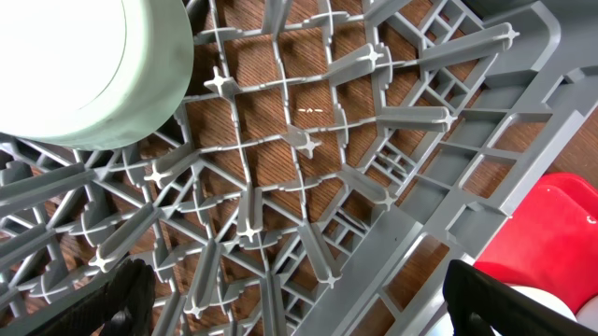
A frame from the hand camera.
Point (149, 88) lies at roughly 14.3 cm from the camera.
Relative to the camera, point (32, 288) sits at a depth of 21.2 cm.
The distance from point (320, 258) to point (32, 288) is 20.6 cm.
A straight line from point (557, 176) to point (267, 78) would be 27.0 cm long.
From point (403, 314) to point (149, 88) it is 18.4 cm.
